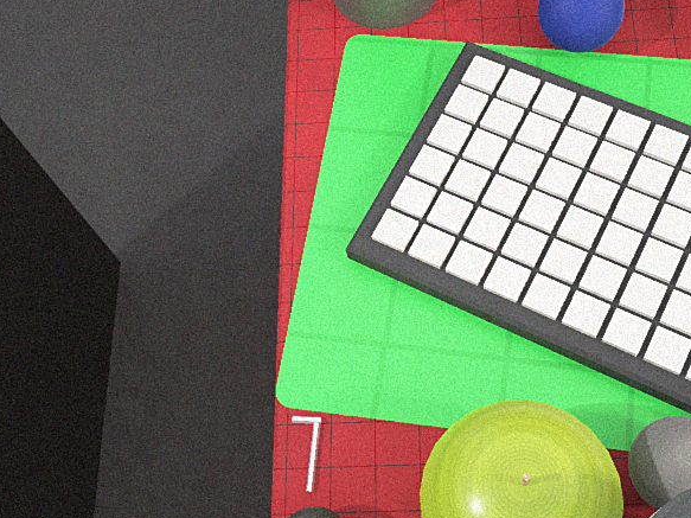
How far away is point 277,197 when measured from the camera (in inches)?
47.58

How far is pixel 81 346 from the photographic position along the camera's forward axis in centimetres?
105.8

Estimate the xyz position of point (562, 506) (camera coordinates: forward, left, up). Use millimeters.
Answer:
(330, -76, -87)

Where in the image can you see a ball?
(676,459)

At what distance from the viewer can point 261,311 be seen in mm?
1147

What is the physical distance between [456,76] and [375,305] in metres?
0.124

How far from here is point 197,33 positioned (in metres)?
1.329

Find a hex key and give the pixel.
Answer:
[313,447]

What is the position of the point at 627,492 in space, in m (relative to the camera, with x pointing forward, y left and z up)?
(0.396, -0.120, -0.099)

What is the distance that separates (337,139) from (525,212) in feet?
0.351

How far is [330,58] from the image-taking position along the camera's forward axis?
505mm

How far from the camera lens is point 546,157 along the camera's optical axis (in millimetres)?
449

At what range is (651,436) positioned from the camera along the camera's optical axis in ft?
1.217

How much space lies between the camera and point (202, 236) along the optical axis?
1198 mm

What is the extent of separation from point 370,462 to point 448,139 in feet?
0.517
